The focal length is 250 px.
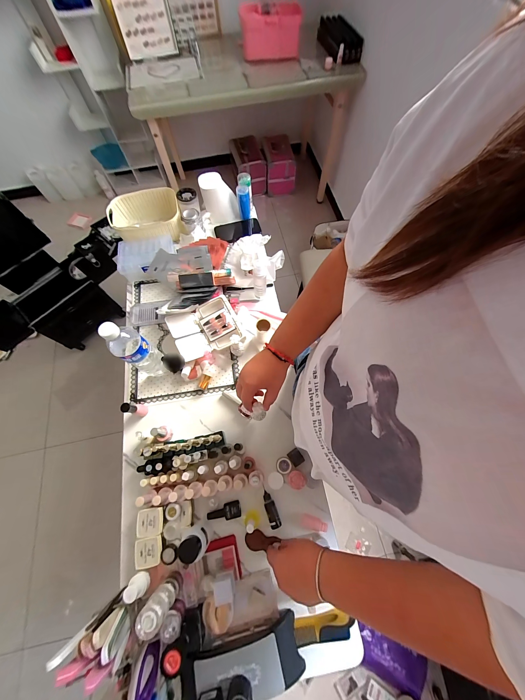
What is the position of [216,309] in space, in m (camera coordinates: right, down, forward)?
(-0.129, -0.113, 0.686)

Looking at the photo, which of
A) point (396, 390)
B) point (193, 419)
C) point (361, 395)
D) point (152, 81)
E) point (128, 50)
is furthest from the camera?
point (128, 50)

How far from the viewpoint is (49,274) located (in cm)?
126.9

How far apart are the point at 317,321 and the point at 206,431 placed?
375mm

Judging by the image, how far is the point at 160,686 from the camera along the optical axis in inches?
15.49

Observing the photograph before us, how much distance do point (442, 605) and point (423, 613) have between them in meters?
0.02

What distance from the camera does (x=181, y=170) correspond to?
210.2cm

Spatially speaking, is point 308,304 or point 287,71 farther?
point 287,71

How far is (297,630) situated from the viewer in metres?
0.45

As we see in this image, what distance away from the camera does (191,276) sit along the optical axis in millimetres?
683

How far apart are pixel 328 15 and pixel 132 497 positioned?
6.982ft

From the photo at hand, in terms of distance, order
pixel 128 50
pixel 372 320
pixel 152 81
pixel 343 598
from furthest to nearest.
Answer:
1. pixel 128 50
2. pixel 152 81
3. pixel 343 598
4. pixel 372 320

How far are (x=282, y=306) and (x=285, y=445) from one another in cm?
107.6

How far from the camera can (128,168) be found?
6.228 feet

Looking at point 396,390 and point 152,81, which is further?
point 152,81

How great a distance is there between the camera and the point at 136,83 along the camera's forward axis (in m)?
1.23

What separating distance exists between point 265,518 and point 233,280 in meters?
0.60

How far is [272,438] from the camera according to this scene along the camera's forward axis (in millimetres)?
575

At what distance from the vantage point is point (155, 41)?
132.9 centimetres

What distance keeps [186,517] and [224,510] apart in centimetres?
7.8

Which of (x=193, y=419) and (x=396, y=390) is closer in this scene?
(x=396, y=390)

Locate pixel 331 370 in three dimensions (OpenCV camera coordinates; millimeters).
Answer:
(92, 28, 325)

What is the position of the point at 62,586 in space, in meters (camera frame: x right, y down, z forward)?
(-0.901, 1.067, 1.106)
